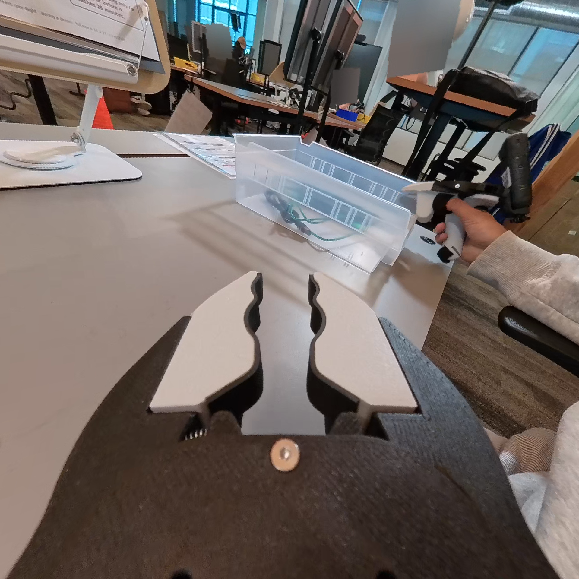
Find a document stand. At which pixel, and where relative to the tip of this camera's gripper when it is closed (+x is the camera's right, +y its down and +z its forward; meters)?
(62, 162), offset (-0.331, -0.177, 0.212)

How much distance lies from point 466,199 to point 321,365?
0.465 metres

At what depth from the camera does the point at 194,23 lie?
3.242 meters

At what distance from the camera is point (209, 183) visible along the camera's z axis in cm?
46.3

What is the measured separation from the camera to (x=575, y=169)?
187.5cm

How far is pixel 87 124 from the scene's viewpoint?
0.377 meters

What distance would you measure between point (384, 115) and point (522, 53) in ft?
13.961

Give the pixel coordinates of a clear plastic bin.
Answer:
(316, 188)

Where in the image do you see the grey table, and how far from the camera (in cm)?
(109, 250), 25.7 cm

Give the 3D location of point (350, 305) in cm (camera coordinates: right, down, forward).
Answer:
(2.5, 0.6, 10.0)

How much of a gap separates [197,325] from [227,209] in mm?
352

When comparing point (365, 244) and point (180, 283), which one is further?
point (365, 244)

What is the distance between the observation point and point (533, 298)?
325mm

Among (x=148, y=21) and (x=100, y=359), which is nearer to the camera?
(x=100, y=359)

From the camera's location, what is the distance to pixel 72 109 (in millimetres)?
2948

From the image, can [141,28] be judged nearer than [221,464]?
No

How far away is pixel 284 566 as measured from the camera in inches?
1.47

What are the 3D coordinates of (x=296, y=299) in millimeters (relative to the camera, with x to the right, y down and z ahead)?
(8, 11, 276)

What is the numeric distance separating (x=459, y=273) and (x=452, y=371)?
1353mm

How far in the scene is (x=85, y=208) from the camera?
0.993 feet
